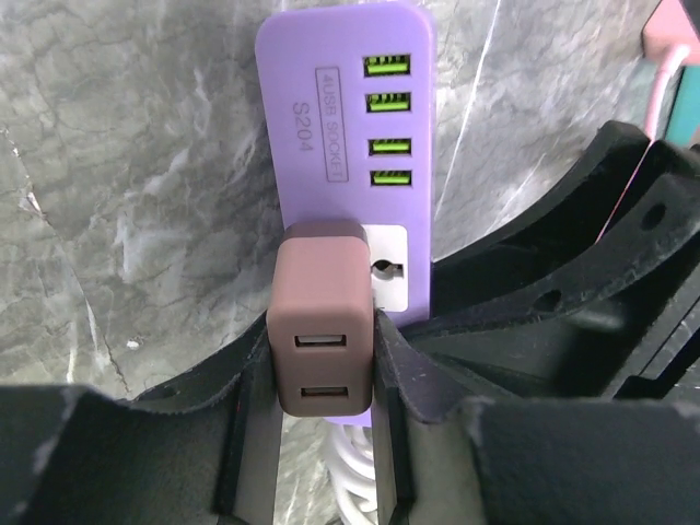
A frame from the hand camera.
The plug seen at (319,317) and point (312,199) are 43mm apart.
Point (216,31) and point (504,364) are 139mm apart.
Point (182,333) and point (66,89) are 86mm apart.
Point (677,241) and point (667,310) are 19mm apart.
